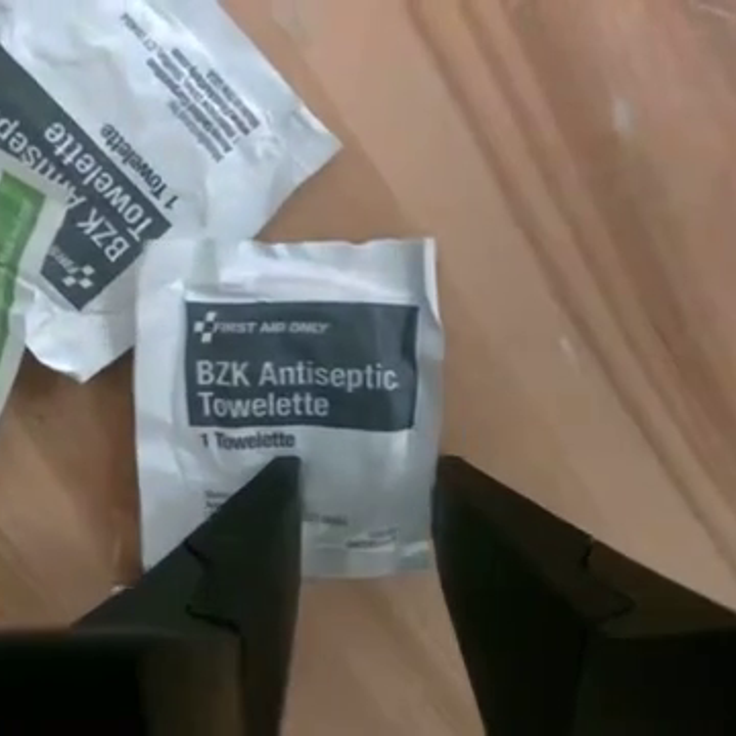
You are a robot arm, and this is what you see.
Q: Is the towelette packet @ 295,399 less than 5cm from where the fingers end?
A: Yes.
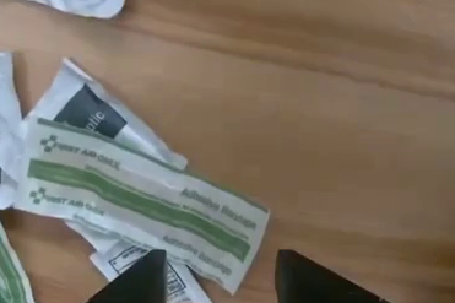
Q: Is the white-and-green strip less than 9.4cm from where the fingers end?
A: Yes.
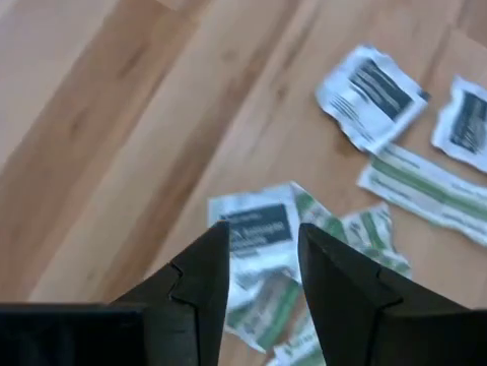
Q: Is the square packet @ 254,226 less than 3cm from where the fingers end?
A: No.
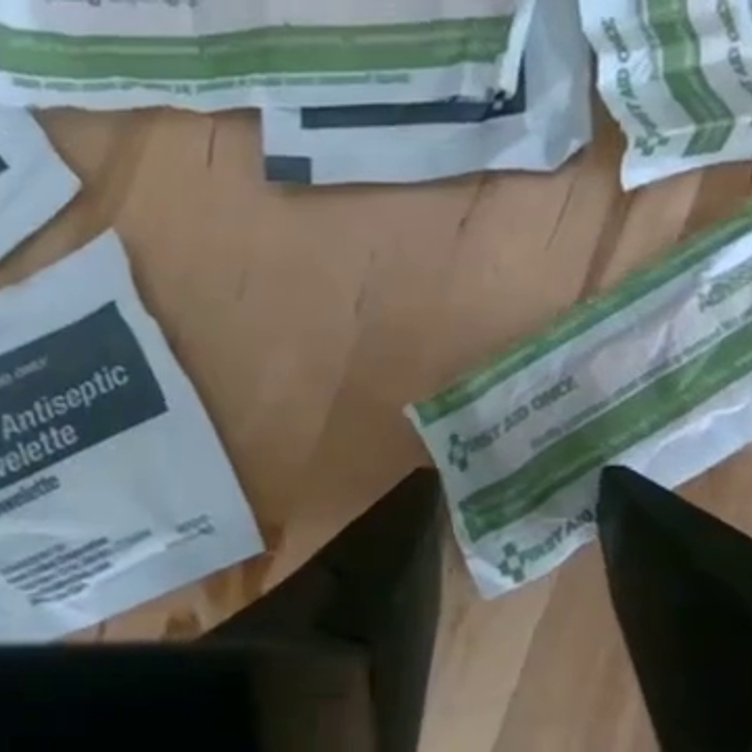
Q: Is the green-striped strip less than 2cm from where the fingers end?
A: No.
